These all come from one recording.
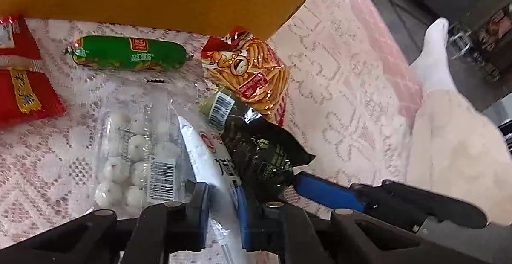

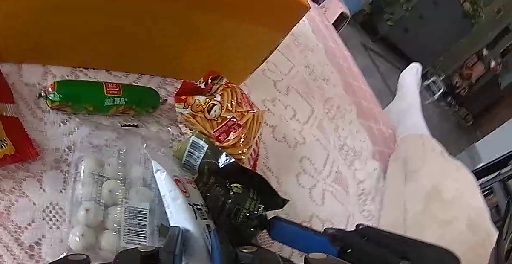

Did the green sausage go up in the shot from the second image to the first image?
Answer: Yes
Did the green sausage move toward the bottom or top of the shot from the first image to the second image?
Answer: Bottom
